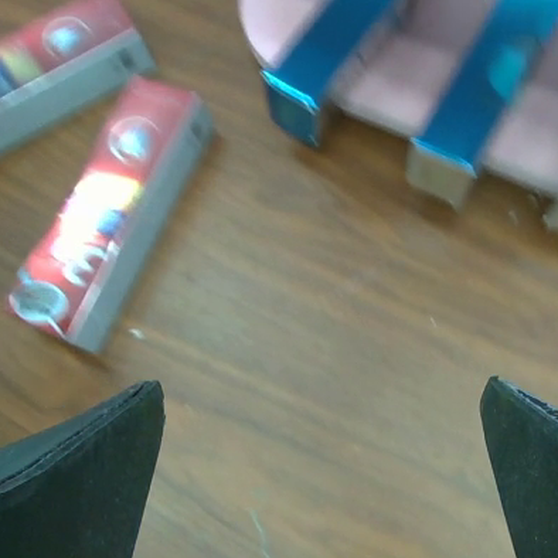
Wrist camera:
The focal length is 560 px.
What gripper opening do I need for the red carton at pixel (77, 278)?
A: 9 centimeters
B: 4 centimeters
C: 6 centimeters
C

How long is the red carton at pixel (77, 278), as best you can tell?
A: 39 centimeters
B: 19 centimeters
B

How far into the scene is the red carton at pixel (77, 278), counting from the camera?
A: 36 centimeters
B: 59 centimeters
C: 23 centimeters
A

